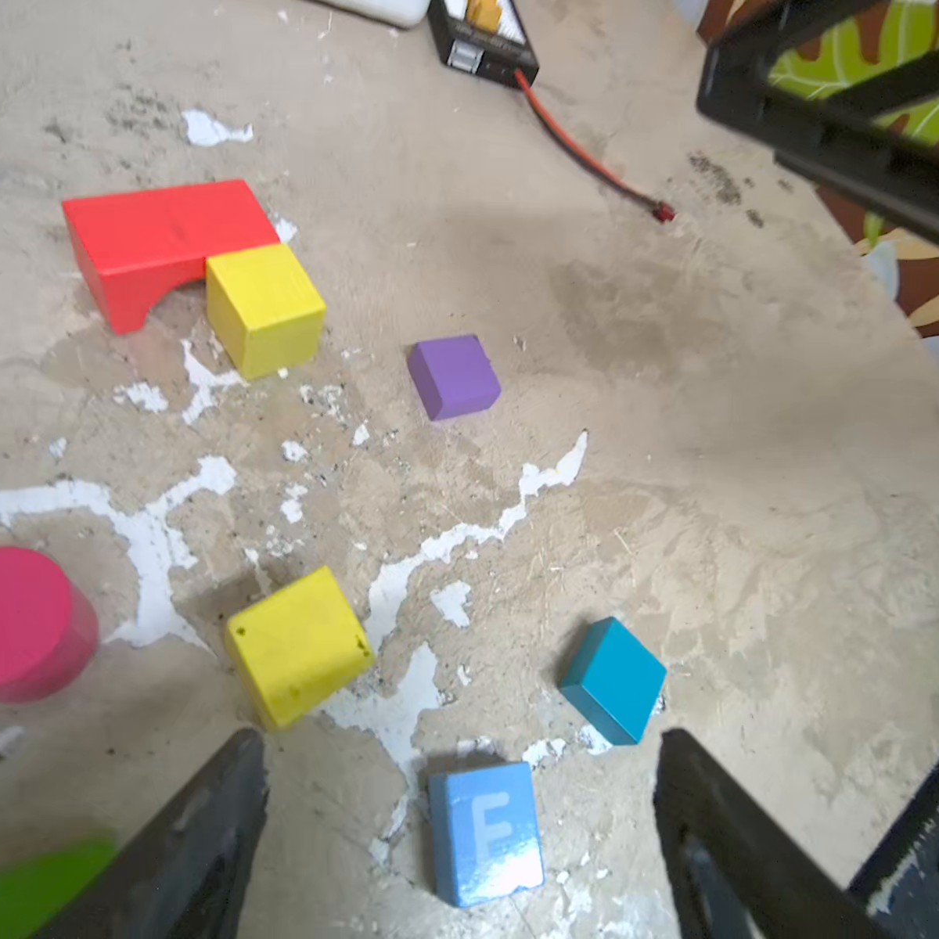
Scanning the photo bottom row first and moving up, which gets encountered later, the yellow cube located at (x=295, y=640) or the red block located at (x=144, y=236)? The red block
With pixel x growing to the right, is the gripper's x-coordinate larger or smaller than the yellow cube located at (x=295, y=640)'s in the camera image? Larger
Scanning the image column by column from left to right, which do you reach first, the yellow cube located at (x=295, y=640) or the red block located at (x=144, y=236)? The red block
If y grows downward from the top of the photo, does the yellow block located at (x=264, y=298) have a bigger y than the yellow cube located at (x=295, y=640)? No
